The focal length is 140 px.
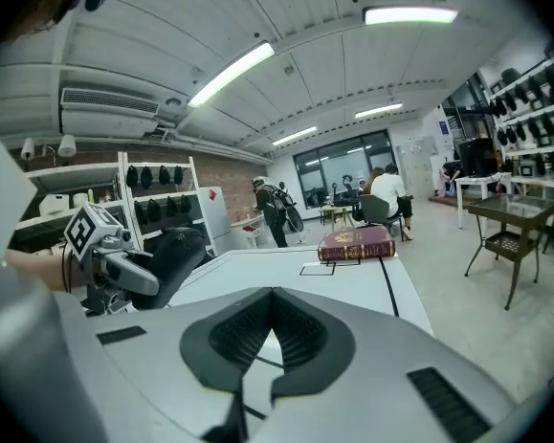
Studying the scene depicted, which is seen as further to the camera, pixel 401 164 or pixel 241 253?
pixel 401 164

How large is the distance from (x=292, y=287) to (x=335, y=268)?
0.14 metres

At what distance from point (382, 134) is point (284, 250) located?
577.2 cm

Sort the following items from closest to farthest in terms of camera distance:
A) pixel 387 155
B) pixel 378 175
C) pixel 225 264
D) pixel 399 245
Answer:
pixel 225 264 → pixel 399 245 → pixel 378 175 → pixel 387 155

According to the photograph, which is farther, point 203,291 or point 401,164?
point 401,164

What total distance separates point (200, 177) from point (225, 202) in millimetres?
848

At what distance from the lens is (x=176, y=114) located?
1.83m

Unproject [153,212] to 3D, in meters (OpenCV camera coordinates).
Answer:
(-1.422, -0.086, 1.364)

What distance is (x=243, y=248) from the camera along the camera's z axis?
306.9 centimetres

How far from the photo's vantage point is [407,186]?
11.539 feet

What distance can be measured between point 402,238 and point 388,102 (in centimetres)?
330.5

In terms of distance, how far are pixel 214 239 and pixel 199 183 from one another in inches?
56.30

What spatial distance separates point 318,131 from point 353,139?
1.28m

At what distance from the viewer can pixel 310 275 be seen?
38.8 cm

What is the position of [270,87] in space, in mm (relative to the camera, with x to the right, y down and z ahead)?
(-115, -2287, 1910)

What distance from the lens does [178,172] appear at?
1.68 m

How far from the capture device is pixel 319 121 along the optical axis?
356.6 centimetres

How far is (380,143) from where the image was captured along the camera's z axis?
3.96 m

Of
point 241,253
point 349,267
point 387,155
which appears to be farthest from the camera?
point 387,155

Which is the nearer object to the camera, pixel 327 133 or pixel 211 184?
pixel 211 184

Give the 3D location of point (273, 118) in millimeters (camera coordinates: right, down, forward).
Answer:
(-91, -2453, 2967)

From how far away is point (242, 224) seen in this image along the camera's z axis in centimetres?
303.0

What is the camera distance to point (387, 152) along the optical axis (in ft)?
13.03
